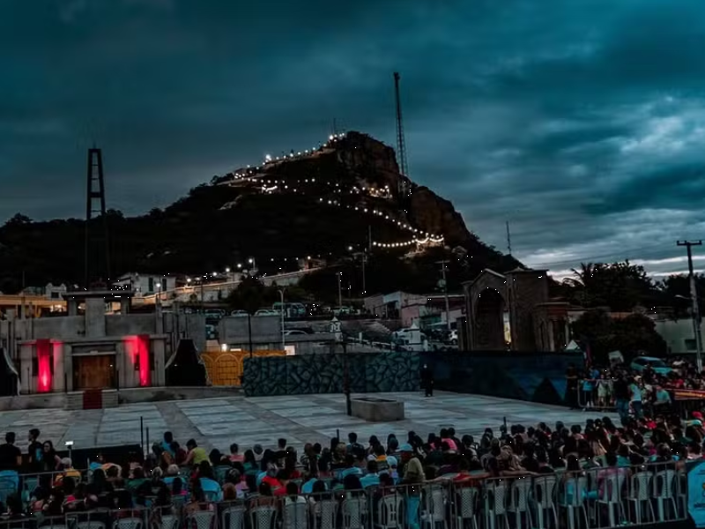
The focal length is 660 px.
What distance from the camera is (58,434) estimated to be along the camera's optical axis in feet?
79.3

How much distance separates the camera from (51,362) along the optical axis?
39922 millimetres

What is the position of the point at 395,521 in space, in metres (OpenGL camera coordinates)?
(0.59, -3.57, -9.22)

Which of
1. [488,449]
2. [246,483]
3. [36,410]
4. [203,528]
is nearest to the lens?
[203,528]

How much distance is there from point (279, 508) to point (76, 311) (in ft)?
128

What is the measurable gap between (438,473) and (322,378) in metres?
27.1

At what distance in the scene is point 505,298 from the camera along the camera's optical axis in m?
34.4

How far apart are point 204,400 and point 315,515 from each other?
28.8 metres

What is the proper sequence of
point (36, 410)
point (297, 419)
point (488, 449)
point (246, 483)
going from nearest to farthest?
1. point (246, 483)
2. point (488, 449)
3. point (297, 419)
4. point (36, 410)

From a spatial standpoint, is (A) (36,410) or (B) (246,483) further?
(A) (36,410)

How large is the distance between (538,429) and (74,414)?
1002 inches

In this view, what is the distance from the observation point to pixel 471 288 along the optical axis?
124ft

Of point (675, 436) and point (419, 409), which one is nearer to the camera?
point (675, 436)

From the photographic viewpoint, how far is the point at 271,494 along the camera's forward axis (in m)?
9.19

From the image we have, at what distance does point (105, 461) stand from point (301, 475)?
4.83 meters

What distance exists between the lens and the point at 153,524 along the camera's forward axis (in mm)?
8411

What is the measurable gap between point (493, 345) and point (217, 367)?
17274mm

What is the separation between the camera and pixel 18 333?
39.6 meters

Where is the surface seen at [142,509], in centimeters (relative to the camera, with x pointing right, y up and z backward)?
(-270, -314, -829)

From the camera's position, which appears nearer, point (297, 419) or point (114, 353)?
point (297, 419)

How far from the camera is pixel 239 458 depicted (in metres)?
12.2

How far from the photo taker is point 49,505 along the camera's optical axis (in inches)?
320

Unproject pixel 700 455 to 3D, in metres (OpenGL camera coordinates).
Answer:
(5.54, -3.05, -10.92)
